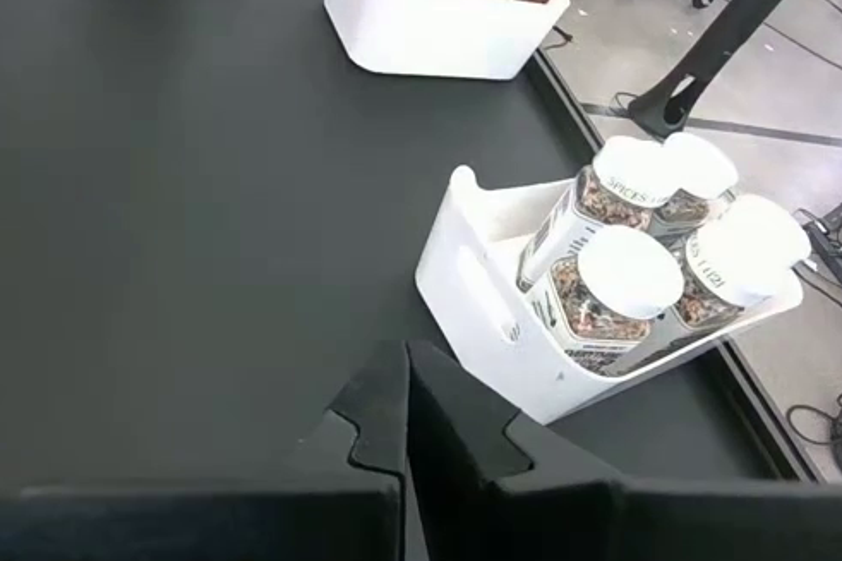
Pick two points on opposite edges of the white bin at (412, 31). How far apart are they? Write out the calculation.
Real size ≈ 20.1 cm
Edge pixels: (324, 6), (539, 43)
Apparent size = √((539 - 324)² + (43 - 6)²) = 218 px
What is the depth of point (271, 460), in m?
0.266
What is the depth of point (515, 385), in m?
0.285
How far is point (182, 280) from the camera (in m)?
0.311
